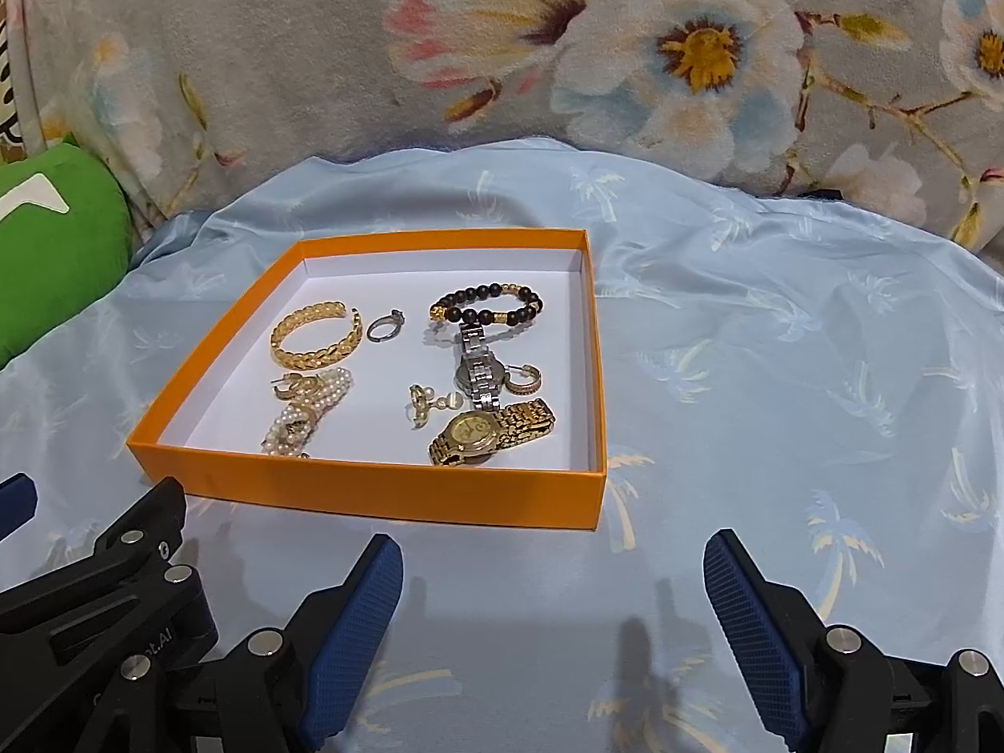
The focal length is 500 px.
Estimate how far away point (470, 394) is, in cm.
22.9
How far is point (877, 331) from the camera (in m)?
0.263
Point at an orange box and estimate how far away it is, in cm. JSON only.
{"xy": [201, 435], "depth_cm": 20.5}
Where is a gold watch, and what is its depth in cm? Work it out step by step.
Position in the image: (472, 435)
Edge pixels: (428, 448), (550, 411)
Span in pixels = √((550 − 428)² + (448 − 411)²) = 127 px
Physical span ≈ 5.3 cm
Distance from the camera = focal length × physical span ÷ span in pixels = 500 × 5.3 ÷ 127 = 20.9 cm
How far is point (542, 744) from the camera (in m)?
0.115
